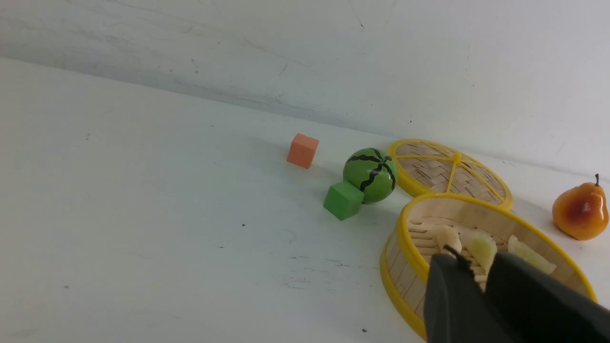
Input: Report the depth value at the basket located at (405, 238). A rough figure will do.
Output: 45 cm
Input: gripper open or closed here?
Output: Looks at least partly open
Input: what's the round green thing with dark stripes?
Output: It looks like a small toy watermelon.
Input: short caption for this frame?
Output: Toy items on a white table
Input: Quick sanity check: point (309, 180) more than 32 cm out from the camera? True or false?
Output: true
